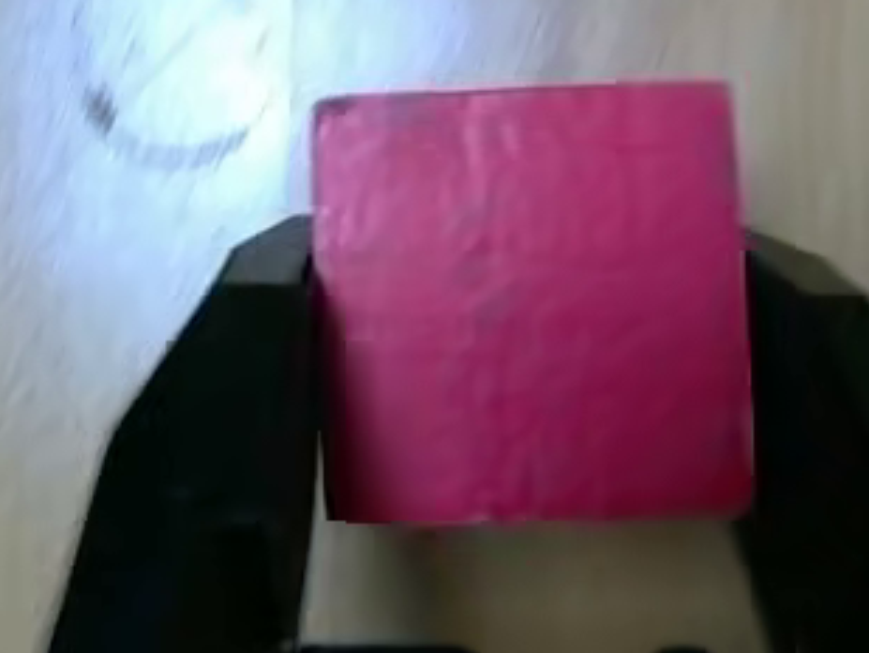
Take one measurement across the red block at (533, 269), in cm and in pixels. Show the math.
True size ~ 4.1 cm
Edges: (530, 87), (539, 520)
Size in the image = sqrt((539 - 530)**2 + (520 - 87)**2) = 433 px
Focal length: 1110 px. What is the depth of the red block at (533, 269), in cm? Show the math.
Depth = focal length * true size / size in the image = 1110 * 4.1 / 433 = 10.5 cm
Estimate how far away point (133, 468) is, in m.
0.082
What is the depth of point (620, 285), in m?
0.105
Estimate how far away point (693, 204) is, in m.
0.105
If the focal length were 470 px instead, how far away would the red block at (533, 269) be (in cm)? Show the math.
Depth = focal length * true size / size in the image = 470 * 4.1 / 433 = 4.5 cm
